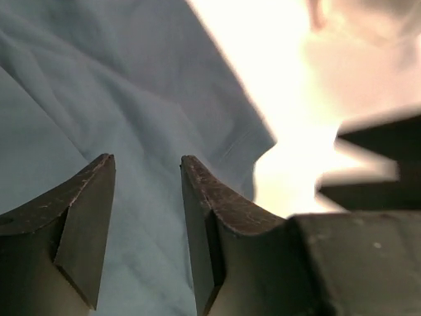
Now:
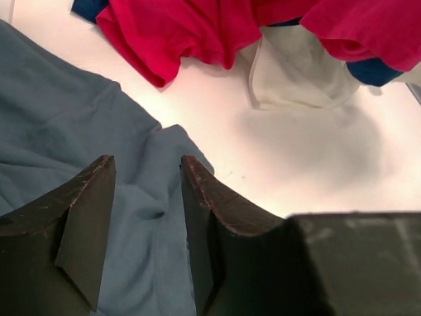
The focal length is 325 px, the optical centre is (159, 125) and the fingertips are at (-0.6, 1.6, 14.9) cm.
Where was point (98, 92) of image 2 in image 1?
out of view
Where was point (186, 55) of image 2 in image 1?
out of view
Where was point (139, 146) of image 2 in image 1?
[185, 55]
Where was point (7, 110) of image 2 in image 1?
out of view
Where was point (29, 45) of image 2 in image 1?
out of view
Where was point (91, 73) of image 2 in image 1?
out of view
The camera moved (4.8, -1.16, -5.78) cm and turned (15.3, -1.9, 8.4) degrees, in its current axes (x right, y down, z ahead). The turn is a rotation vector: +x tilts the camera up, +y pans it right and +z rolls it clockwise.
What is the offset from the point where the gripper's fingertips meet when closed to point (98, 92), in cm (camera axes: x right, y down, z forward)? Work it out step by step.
In image 1: out of view, so can't triangulate
Depth by eye ≈ 34.2 cm
Right of the camera = (x - centre x) × depth / focal length = (98 - 159) × 34.2 / 325 = -6.4 cm
Down from the camera = (y - centre y) × depth / focal length = (92 - 125) × 34.2 / 325 = -3.5 cm
Offset = (right, down, depth) - fingertips = (-6.4, -3.5, 34.2) - (-0.6, 1.6, 14.9) = (-5.8, -5.1, 19.3) cm
Is that point where the fingertips would close? no
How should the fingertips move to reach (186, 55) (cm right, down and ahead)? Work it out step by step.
In image 1: out of view, so can't triangulate
Depth by eye ≈ 39.5 cm
Right of the camera = (x - centre x) × depth / focal length = (186 - 159) × 39.5 / 325 = 3.3 cm
Down from the camera = (y - centre y) × depth / focal length = (55 - 125) × 39.5 / 325 = -8.5 cm
Offset = (right, down, depth) - fingertips = (3.3, -8.5, 39.5) - (-0.6, 1.6, 14.9) = (3.9, -10.1, 24.6) cm
Is that point where the fingertips would close? no
